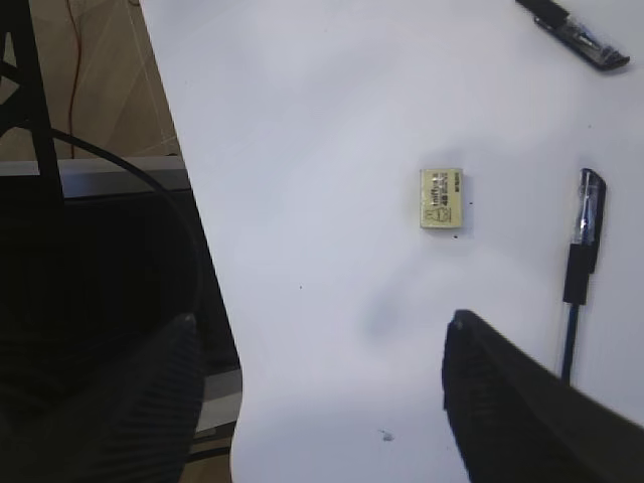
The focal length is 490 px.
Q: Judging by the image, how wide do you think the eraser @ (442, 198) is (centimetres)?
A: 2.1 centimetres
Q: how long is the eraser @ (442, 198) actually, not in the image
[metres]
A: 0.032 metres
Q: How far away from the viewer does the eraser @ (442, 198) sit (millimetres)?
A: 262 millimetres
